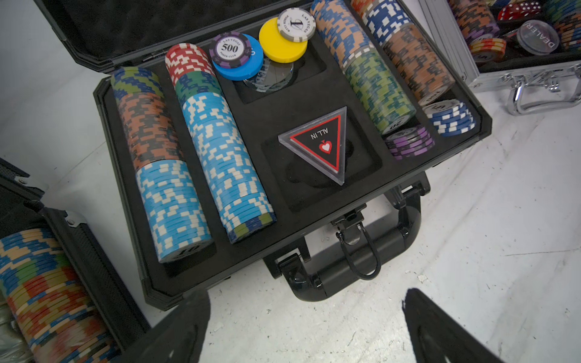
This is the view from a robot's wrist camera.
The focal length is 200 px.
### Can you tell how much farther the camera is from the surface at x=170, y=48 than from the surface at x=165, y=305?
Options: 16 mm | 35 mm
35 mm

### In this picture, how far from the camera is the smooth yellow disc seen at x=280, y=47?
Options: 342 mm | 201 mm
201 mm

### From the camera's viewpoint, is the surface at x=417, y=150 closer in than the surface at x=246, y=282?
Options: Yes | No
Yes

